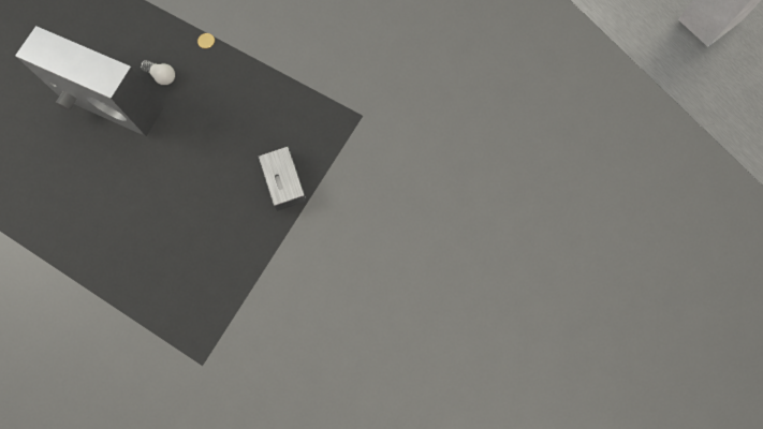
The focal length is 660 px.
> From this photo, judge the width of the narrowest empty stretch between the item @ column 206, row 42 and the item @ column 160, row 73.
47 mm
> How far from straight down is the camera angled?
15 degrees
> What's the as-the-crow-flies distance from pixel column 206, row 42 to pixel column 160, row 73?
75 mm
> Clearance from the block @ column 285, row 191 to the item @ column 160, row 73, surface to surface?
155 mm
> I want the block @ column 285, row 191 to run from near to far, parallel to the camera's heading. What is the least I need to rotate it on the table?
18 degrees
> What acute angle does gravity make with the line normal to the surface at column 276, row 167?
0 degrees
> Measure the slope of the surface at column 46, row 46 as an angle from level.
0 degrees
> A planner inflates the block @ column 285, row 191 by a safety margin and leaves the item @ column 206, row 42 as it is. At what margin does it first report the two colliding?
173 mm
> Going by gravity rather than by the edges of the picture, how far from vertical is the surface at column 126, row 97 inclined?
0 degrees
